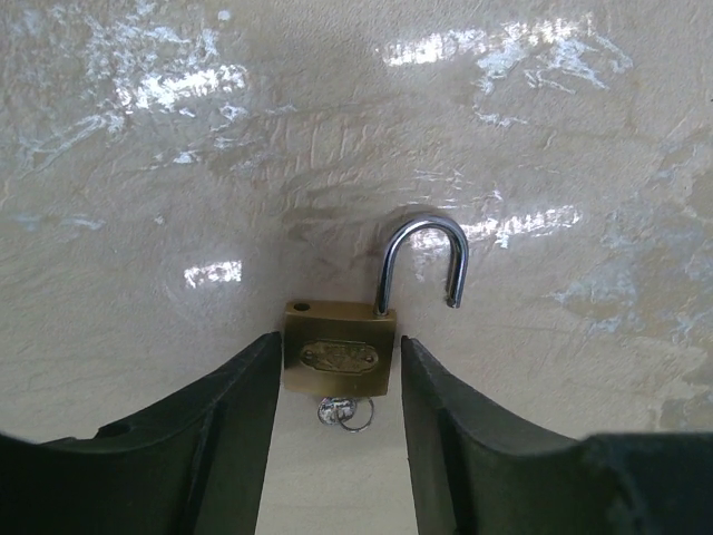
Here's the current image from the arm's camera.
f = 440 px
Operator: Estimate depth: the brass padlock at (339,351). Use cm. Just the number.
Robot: 14.2
